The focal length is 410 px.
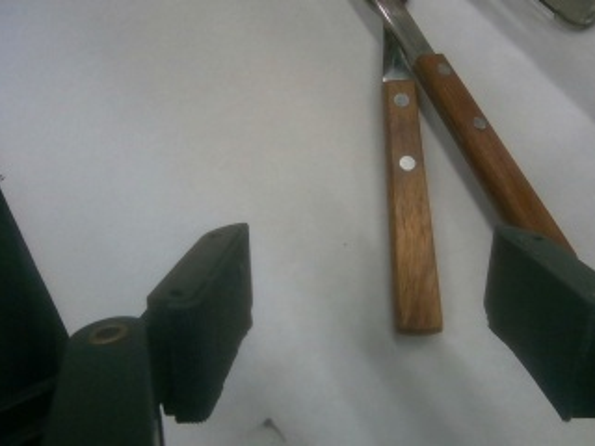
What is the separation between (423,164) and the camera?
0.147 m

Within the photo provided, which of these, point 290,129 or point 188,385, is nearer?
point 188,385

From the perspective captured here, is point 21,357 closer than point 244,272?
No

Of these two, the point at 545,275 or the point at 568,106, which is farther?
the point at 568,106

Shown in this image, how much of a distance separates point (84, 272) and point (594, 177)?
0.662ft

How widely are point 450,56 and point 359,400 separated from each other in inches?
5.80

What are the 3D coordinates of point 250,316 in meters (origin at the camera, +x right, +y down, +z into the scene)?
(-0.011, 0.022, 0.097)

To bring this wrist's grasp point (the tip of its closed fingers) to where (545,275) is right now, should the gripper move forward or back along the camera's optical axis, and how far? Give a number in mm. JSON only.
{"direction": "back", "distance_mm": 39}

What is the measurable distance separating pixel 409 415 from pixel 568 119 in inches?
5.27

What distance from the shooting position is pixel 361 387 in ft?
0.450

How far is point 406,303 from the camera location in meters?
0.134

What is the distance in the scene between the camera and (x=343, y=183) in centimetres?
16.1

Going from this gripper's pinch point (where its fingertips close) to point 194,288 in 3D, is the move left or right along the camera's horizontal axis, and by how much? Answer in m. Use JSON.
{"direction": "left", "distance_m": 0.037}

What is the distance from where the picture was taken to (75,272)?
161 mm

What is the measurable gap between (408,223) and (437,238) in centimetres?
1.7

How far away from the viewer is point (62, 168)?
175 millimetres

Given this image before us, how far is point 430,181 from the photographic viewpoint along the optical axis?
15.7 centimetres

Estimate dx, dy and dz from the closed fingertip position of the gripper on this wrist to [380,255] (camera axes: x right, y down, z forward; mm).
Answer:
(13, 6, 39)

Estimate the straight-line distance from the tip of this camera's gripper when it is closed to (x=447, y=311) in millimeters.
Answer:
53

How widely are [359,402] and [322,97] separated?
4.78 inches

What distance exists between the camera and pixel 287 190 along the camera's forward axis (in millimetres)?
162

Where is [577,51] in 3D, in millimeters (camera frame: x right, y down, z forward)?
(124, -76, 168)

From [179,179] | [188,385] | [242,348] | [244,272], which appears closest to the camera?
[188,385]

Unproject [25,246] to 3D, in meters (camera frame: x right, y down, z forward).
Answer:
(-0.107, 0.009, 0.168)

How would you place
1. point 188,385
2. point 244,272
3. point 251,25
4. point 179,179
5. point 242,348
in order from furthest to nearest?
point 251,25 > point 179,179 > point 242,348 > point 244,272 > point 188,385

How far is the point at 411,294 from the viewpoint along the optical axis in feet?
0.441

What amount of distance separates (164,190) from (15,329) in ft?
0.291
